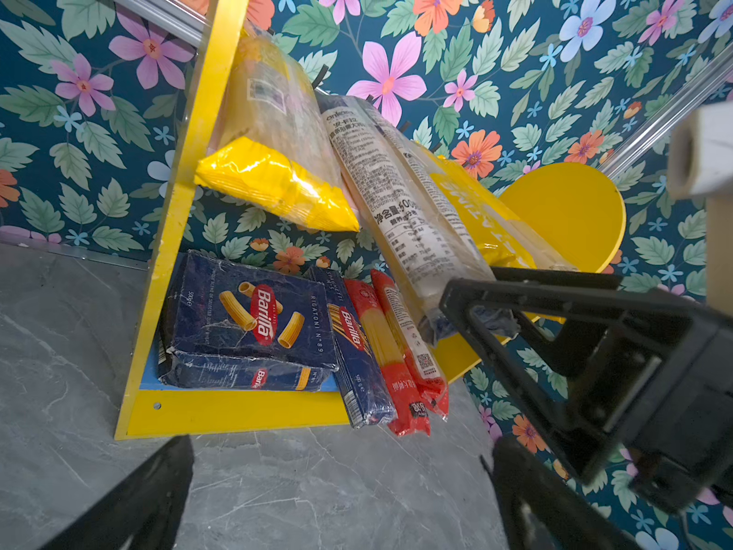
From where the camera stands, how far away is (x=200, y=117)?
161 millimetres

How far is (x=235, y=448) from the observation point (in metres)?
0.453

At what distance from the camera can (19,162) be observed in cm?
41.5

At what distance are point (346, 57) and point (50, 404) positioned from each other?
59.6cm

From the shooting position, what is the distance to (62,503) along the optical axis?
1.033 ft

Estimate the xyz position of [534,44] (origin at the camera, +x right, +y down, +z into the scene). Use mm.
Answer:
(274, -355, 529)

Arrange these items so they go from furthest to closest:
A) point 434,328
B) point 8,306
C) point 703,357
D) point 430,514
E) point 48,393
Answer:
point 430,514
point 8,306
point 48,393
point 434,328
point 703,357

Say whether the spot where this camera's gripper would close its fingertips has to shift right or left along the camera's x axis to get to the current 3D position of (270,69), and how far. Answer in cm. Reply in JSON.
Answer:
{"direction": "left", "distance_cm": 6.4}

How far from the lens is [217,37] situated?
14.3 cm

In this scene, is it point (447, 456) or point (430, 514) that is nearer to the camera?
point (430, 514)

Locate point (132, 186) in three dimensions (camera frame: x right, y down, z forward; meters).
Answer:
(-0.392, -0.138, 0.488)

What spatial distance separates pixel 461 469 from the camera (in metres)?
0.693

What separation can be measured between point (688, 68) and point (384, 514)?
0.983 m

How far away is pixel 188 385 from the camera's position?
314mm

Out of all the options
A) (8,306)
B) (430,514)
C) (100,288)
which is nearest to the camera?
(8,306)

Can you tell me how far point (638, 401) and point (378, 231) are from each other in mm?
154

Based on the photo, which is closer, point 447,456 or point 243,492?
point 243,492

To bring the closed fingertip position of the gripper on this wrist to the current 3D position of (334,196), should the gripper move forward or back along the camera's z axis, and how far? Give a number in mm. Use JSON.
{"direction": "forward", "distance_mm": 74}

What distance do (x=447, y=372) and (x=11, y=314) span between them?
688 millimetres

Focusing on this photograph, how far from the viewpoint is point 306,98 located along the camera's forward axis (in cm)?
24.6

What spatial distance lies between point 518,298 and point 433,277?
6.4cm

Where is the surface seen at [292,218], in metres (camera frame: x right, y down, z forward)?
(-0.041, -0.029, 0.166)

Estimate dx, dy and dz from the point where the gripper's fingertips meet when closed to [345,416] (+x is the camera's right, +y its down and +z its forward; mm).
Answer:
(-36, 204, 495)

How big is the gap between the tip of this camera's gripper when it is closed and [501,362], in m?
0.077

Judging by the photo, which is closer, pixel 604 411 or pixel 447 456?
pixel 604 411

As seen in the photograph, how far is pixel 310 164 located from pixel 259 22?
362mm

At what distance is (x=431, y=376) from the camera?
20.54 inches
